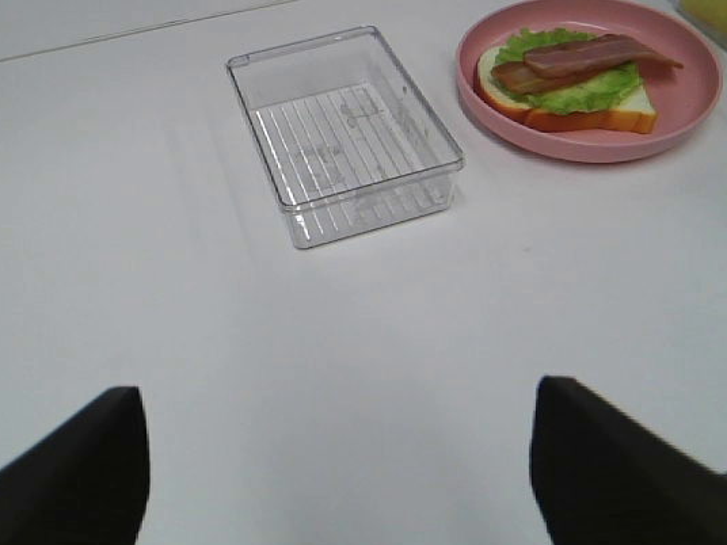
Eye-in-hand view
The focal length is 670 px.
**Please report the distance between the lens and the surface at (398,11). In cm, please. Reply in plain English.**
The surface at (398,11) has a depth from the camera of 67.6 cm.

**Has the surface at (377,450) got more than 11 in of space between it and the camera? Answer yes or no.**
yes

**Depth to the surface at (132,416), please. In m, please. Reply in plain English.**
The camera is separated from the surface at (132,416) by 0.110 m.

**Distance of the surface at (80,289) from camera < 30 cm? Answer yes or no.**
no

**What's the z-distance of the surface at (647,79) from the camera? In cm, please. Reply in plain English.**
In camera coordinates, the surface at (647,79) has a depth of 57.2 cm.

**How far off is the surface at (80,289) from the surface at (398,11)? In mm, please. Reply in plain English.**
The estimated distance from the surface at (80,289) to the surface at (398,11) is 421 mm.

